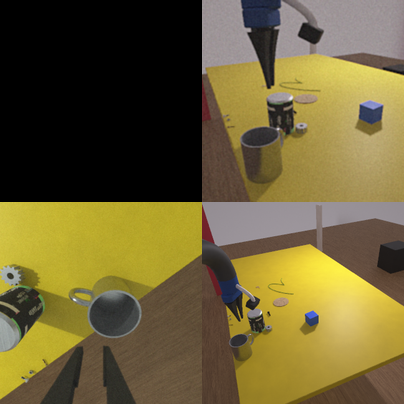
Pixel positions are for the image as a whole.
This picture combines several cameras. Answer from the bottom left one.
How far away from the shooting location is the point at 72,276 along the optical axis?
0.912ft

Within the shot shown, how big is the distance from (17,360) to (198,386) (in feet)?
6.587

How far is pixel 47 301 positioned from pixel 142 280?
198 mm

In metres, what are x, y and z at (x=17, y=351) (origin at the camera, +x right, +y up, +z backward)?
(-0.205, -0.118, -0.351)

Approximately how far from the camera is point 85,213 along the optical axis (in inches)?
9.36

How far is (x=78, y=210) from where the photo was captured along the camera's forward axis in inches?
9.30

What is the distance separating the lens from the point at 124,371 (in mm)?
1482

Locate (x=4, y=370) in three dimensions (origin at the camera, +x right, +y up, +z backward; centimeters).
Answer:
(-25.5, -18.2, -37.8)

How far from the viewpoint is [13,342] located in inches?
8.03

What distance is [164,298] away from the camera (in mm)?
1148

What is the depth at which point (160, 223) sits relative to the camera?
24.2cm

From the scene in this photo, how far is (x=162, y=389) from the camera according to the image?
159.9 centimetres

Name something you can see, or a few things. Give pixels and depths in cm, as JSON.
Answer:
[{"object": "mug", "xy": [110, 307], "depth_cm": 29.9}, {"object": "gear", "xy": [10, 276], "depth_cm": 26.8}, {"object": "can", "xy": [4, 319], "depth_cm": 19.0}, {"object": "nut", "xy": [31, 372], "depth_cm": 37.3}]
